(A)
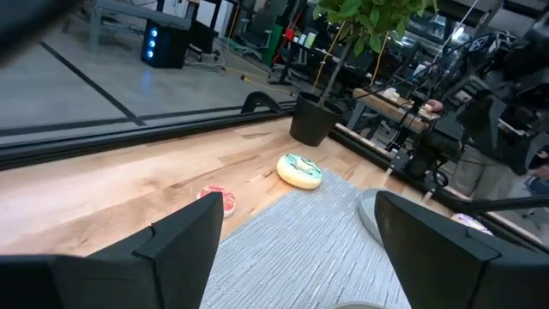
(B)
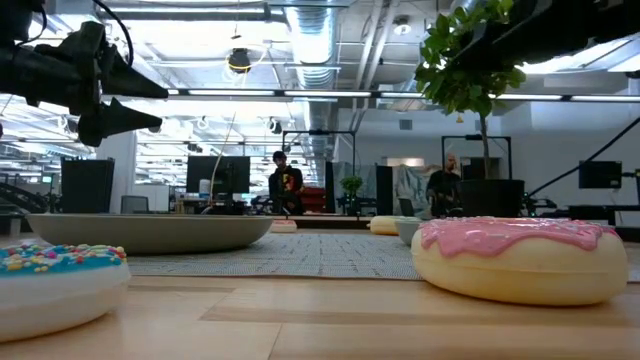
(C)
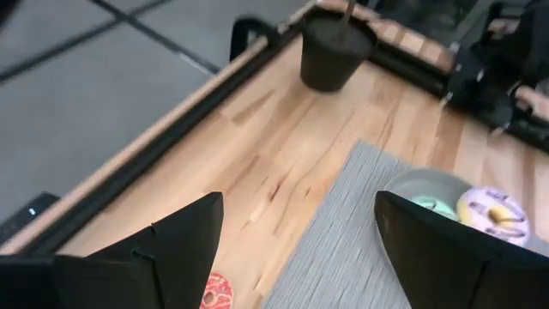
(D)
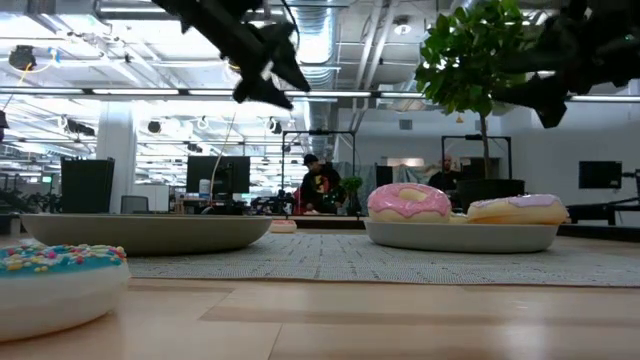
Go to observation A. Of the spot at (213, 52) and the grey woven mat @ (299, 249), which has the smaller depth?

the grey woven mat @ (299, 249)

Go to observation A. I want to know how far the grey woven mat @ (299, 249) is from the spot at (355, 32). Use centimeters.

45.5cm

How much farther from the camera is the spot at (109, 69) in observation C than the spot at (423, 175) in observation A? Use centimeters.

97.6cm

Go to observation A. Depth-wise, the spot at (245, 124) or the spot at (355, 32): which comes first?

the spot at (355, 32)

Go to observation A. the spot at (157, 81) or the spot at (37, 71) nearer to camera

the spot at (37, 71)

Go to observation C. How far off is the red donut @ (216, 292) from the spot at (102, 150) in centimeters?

135.5cm

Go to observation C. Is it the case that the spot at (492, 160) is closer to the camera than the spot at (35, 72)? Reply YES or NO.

YES

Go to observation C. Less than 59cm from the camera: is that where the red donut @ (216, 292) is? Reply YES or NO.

YES

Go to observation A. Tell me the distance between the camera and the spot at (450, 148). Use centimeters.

64.8cm

